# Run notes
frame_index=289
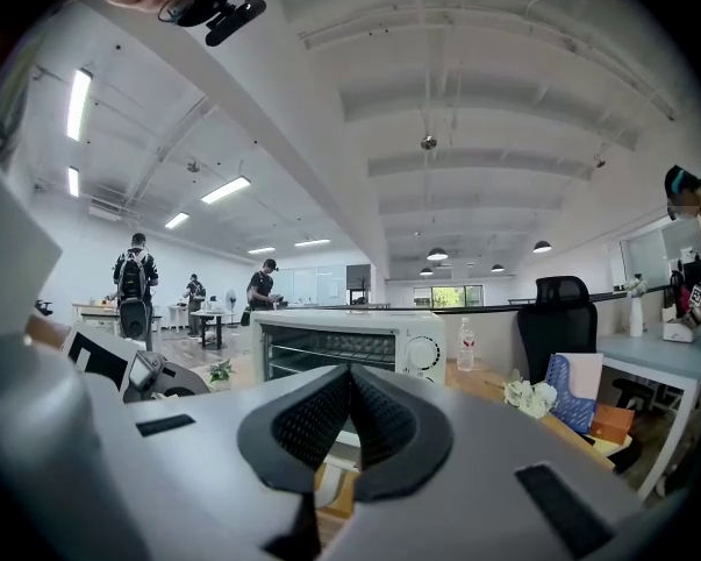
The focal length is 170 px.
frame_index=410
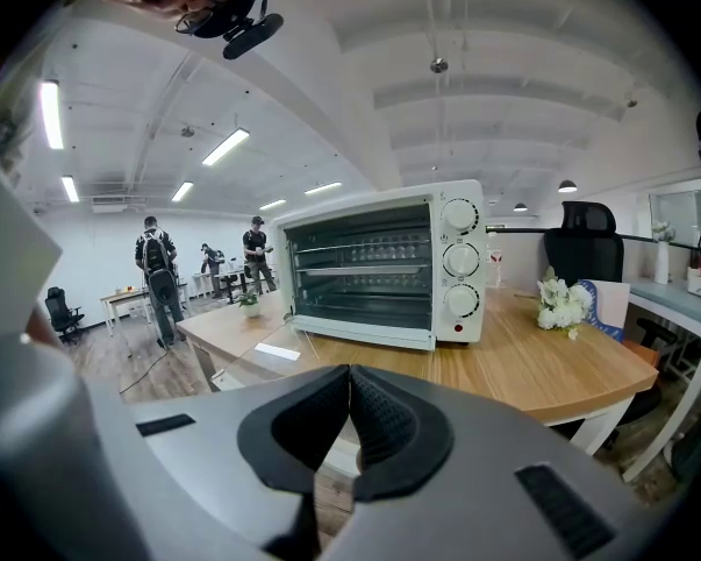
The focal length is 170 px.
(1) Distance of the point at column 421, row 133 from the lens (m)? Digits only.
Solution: 3.09
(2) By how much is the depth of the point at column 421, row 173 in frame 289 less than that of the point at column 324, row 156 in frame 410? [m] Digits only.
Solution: 0.85
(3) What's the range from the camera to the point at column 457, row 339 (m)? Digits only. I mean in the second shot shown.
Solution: 0.25
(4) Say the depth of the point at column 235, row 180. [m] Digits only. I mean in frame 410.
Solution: 4.21
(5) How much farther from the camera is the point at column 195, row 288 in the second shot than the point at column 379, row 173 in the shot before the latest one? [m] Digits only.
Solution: 1.51
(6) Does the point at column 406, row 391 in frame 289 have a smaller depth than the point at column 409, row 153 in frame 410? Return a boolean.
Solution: True
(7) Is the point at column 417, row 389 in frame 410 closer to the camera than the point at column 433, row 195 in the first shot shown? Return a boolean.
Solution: True
